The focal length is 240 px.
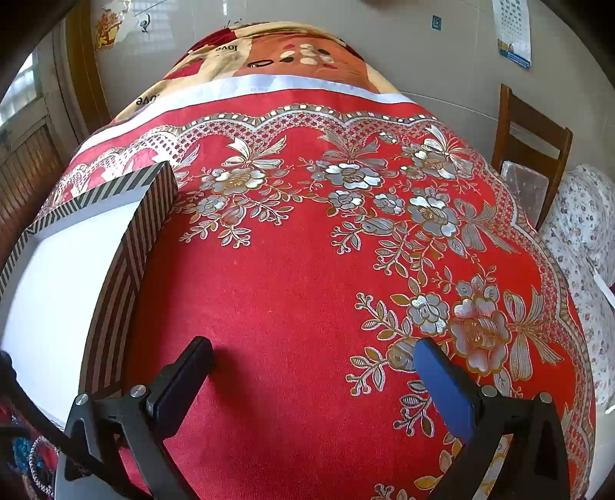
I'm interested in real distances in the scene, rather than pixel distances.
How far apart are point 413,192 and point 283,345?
0.552ft

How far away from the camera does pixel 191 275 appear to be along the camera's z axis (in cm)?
14.2

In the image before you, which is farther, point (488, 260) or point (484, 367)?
point (488, 260)

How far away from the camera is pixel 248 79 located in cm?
25.2

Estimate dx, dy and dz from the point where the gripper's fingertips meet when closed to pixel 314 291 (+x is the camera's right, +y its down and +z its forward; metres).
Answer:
(0.002, -0.026, 0.005)

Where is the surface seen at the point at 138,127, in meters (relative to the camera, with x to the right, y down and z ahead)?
(-0.280, -0.238, 0.256)

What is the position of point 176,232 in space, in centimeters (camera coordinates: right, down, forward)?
(-10.6, -3.2, 16.6)

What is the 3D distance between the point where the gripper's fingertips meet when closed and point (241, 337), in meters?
0.04

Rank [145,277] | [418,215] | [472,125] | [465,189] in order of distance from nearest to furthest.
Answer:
[145,277]
[418,215]
[465,189]
[472,125]

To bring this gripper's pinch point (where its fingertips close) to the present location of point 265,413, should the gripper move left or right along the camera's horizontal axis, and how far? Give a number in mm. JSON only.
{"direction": "left", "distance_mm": 22}

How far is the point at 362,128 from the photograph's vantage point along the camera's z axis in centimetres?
24.3

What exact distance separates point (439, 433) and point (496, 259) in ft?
0.46

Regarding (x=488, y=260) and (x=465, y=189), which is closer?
(x=488, y=260)

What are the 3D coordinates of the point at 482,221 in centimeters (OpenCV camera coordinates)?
(15.6, -4.7, 16.9)

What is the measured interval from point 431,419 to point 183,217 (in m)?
0.22

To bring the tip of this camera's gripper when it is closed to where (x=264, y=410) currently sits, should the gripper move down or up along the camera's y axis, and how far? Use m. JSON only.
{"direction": "down", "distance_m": 0.027}

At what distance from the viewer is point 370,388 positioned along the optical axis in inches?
3.99

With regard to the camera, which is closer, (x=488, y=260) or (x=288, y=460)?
(x=288, y=460)

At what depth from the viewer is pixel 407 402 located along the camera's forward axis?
9.6 cm

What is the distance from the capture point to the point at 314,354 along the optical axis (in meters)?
0.11

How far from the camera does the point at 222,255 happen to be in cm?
15.0

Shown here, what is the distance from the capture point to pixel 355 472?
0.253 ft

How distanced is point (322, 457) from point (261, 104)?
35.3cm

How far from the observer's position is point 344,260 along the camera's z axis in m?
0.15

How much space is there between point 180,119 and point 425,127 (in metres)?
0.33

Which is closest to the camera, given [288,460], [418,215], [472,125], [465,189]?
[288,460]

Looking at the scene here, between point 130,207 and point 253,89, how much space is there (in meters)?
0.23
